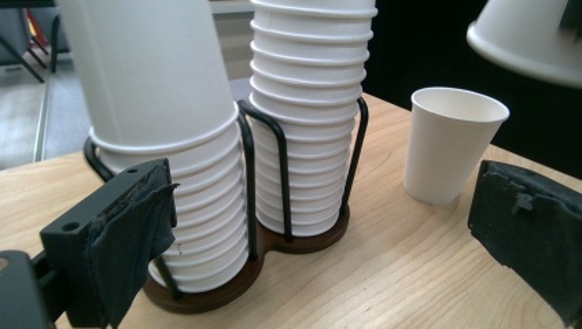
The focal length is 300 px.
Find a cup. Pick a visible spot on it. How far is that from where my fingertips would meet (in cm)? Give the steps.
Where the fingertips would meet: pixel (315, 184), depth ≈ 11.4 cm
Cup: pixel (439, 162), depth ≈ 29.9 cm
Forward = object depth - fingertip depth = 29.9 - 11.4 = 18.5 cm
Right of the fingertips ≈ 14.1 cm
Down from the fingertips ≈ -1.0 cm
Total distance = sqrt(forward^2 + right^2 + down^2) = sqrt(18.5^2 + 14.1^2 + (-1.0)^2) = 23.3 cm
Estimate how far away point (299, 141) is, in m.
0.22
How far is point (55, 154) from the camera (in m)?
1.62
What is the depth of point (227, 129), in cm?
17.7
